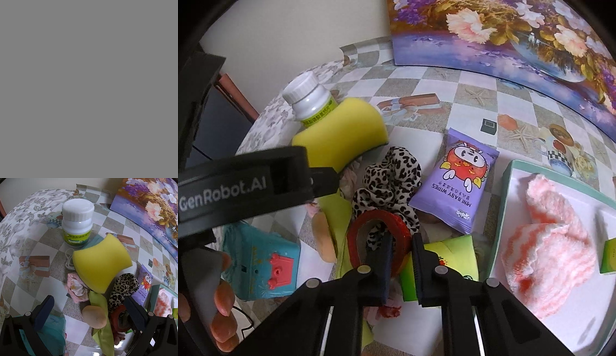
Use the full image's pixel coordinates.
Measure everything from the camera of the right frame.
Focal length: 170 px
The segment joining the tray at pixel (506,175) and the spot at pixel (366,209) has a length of 13.5 cm.
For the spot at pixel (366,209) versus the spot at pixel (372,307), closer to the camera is the spot at pixel (372,307).
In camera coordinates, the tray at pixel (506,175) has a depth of 13.5 cm.
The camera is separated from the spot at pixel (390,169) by 14.9 cm.
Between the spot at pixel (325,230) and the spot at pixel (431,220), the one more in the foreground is the spot at pixel (325,230).
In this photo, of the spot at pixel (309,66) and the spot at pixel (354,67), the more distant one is the spot at pixel (309,66).
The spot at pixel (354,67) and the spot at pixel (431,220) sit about 41.2 cm from each other.
